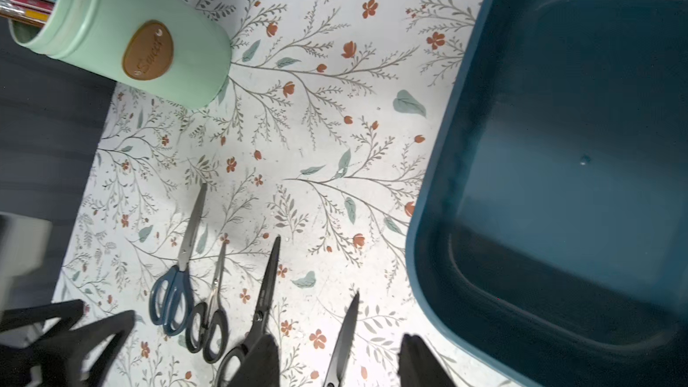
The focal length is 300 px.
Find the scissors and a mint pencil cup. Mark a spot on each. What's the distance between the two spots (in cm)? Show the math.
Scissors: at (178, 292), depth ≈ 35.2 cm
Mint pencil cup: at (120, 29), depth ≈ 24.6 cm
Offset in the image plane ≈ 24.2 cm
Depth offset = 35.2 − 24.6 = 10.6 cm
Distance = √(offset in the image plane² + depth offset²) = √(24.2² + 10.6²) = 26.4 cm
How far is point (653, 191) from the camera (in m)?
0.178
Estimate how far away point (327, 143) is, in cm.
28.4
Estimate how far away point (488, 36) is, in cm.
18.2
